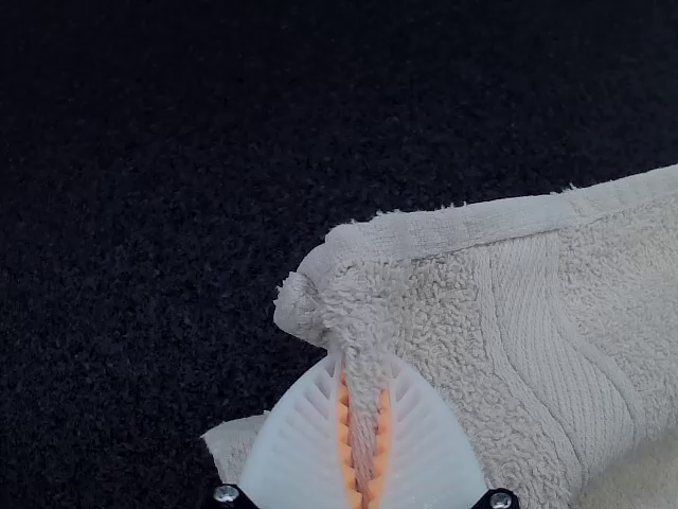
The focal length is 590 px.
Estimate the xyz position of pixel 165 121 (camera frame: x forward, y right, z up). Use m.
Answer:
(0.220, -0.083, 0.059)

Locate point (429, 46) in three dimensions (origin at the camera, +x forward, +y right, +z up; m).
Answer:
(0.257, 0.028, 0.103)

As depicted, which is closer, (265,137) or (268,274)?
(268,274)

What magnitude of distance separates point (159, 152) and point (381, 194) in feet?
0.29

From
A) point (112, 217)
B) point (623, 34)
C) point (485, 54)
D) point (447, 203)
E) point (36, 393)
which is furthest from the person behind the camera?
point (623, 34)

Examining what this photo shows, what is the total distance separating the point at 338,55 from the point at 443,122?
0.06m

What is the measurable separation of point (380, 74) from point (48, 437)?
0.20 metres

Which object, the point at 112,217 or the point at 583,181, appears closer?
the point at 112,217

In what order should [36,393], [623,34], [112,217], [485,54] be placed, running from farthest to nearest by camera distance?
1. [623,34]
2. [485,54]
3. [112,217]
4. [36,393]

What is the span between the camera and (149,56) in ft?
0.77

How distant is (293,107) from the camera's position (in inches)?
9.05

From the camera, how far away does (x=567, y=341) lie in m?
0.13

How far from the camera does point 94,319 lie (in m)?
0.18

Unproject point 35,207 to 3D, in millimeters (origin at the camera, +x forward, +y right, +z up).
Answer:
(195, -133, 23)

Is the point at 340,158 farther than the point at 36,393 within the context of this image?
Yes

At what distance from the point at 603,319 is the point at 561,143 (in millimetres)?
125

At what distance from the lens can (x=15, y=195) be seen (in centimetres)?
19.6

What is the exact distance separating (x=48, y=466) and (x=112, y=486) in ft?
0.08

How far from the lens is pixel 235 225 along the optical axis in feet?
0.67

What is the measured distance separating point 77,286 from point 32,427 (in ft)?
0.18

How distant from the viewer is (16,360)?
6.63 inches

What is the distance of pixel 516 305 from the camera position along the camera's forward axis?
0.14 m

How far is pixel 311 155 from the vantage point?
0.22m
